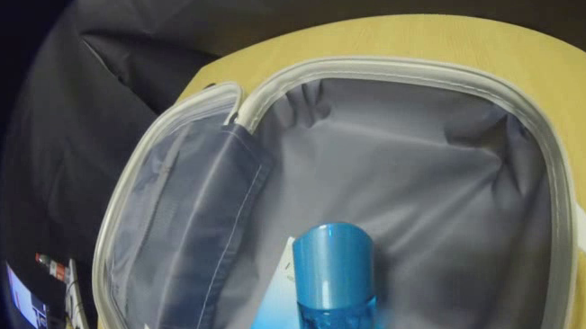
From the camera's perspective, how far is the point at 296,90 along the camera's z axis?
0.210m

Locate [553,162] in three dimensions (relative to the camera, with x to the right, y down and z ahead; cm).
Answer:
(12.0, -1.2, 10.2)

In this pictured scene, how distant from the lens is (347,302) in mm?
101

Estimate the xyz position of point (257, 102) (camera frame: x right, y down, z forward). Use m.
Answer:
(-0.025, -0.051, 0.204)

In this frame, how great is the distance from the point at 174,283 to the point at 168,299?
0.010 m

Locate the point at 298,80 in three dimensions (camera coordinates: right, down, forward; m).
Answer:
(0.002, -0.069, 0.206)

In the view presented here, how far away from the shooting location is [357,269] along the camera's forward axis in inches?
4.18

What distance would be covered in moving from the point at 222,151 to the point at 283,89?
70 mm

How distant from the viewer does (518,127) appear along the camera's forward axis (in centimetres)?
13.2

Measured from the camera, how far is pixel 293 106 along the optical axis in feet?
0.715

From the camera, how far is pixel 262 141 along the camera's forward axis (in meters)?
0.208

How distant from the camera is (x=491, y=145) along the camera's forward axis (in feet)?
0.516

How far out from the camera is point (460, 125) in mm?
164

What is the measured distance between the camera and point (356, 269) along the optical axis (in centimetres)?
10.6
